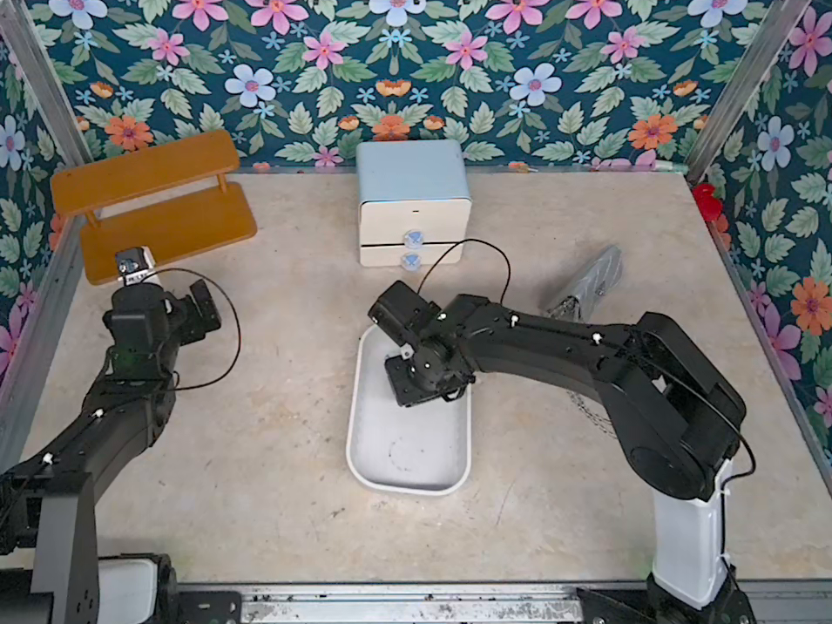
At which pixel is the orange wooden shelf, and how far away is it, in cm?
(223, 215), 116.1 cm
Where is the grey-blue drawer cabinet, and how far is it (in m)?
(413, 200), 0.964 m
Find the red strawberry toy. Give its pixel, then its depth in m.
(710, 206), 1.192 m
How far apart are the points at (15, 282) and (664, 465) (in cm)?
97.8
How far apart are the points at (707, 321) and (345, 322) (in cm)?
57.8
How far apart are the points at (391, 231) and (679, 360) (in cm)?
54.1
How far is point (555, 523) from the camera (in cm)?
83.0
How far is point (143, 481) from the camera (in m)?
0.860
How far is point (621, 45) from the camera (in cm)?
105.6
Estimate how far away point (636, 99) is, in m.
1.139
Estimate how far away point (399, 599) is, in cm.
78.1
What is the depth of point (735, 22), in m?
1.017
